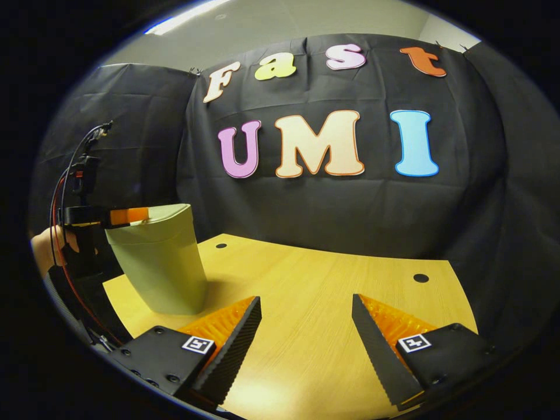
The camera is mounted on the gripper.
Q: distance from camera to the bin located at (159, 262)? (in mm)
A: It's roughly 321 mm from the lens.
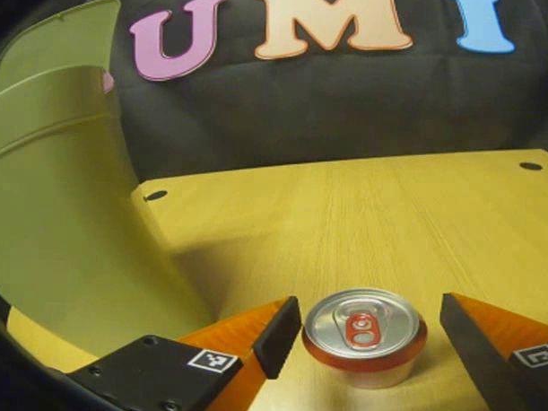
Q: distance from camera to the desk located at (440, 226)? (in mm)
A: It's roughly 372 mm from the lens.
